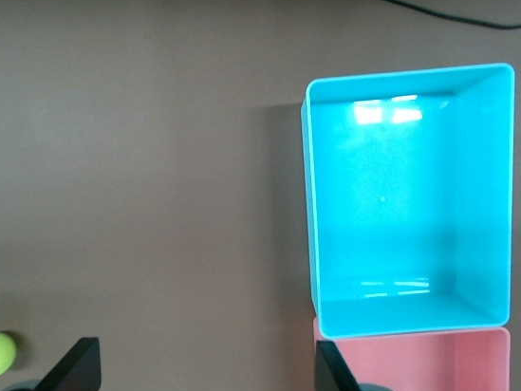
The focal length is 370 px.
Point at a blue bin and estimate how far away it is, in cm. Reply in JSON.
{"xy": [408, 151], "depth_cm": 52.9}
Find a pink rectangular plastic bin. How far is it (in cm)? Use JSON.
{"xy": [453, 367], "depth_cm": 55.9}
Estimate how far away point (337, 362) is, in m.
0.127
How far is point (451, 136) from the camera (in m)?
0.525
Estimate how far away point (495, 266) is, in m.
0.466
